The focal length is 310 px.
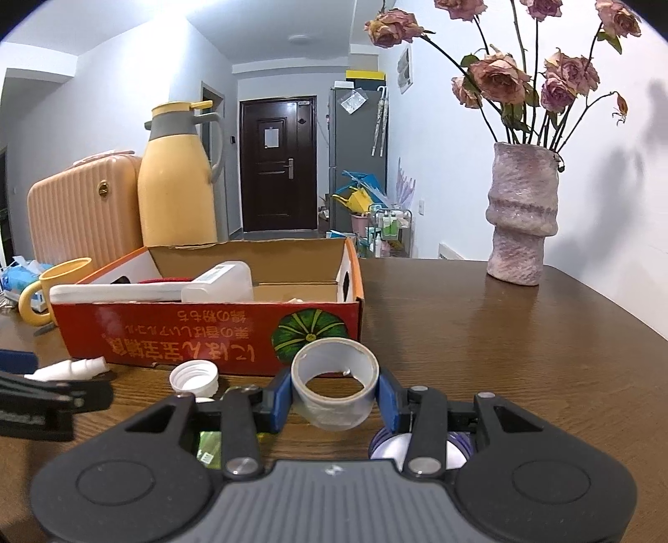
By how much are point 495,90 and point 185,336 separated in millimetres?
434

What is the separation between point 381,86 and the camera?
249.7 centimetres

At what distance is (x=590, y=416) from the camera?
185 millimetres

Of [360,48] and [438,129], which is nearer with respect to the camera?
[438,129]

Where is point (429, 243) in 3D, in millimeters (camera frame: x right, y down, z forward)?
(524, -323, 1662)

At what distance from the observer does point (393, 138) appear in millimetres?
2425

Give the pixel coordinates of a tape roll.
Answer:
[334,391]

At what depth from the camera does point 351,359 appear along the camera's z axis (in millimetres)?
150

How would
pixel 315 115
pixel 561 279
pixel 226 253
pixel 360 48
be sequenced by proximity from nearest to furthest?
pixel 226 253, pixel 561 279, pixel 360 48, pixel 315 115

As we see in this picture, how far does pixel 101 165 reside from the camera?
0.389 meters

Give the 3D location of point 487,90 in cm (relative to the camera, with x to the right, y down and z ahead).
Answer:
(18.9, -26.3, 28.7)

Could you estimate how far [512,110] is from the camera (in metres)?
0.348

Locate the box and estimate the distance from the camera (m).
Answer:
(209, 334), 0.238 m

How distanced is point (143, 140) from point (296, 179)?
2.533 metres

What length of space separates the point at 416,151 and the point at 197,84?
101.89 inches

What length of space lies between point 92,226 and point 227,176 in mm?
3978

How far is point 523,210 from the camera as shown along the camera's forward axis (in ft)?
1.385

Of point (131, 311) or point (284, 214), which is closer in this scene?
point (131, 311)

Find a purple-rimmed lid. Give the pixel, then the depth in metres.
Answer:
[395,449], 0.179 metres

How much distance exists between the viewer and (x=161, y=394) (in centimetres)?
22.7
